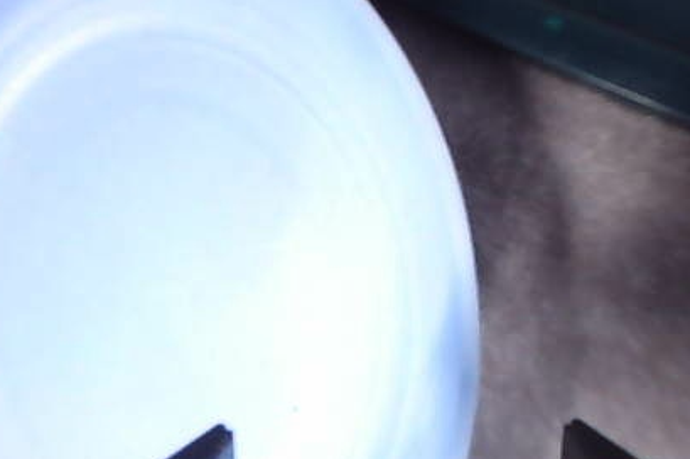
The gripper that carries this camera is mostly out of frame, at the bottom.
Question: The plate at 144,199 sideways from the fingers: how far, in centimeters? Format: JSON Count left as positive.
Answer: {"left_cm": 6.4}

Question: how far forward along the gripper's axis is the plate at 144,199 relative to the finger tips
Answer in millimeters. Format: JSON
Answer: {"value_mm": 81}

